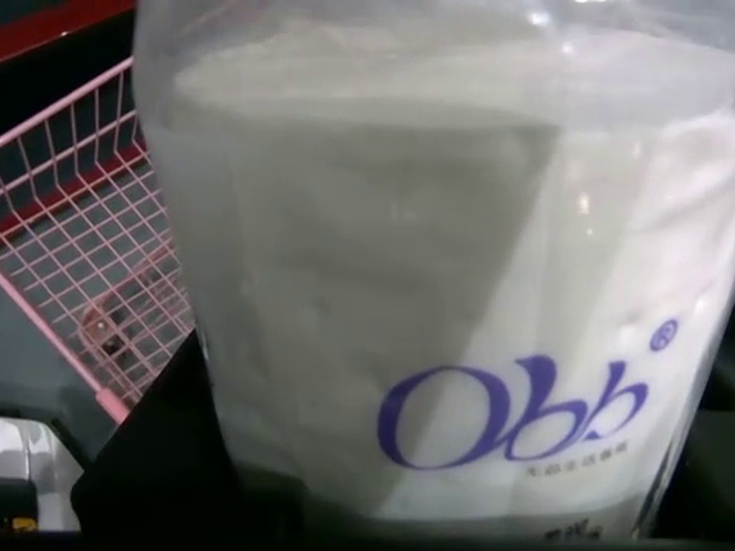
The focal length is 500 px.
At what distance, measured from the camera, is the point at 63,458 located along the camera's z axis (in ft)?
2.68

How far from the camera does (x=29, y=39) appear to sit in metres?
0.71

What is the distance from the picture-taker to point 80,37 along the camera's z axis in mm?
754

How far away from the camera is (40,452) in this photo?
80.9 cm

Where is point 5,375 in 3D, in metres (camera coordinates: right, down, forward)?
(-0.708, 0.197, 1.006)

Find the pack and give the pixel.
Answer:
(467,262)

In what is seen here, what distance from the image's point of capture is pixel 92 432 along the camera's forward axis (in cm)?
103.4

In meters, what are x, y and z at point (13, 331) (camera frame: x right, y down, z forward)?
(-0.712, 0.113, 1.034)

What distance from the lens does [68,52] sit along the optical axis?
758 millimetres

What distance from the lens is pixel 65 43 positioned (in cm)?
74.2

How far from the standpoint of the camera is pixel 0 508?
78.4 centimetres

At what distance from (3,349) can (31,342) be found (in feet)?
0.16
